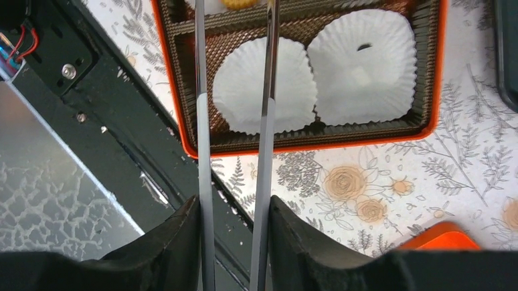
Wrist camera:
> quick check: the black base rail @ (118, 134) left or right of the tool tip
left
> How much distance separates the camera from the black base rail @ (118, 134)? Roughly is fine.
33cm
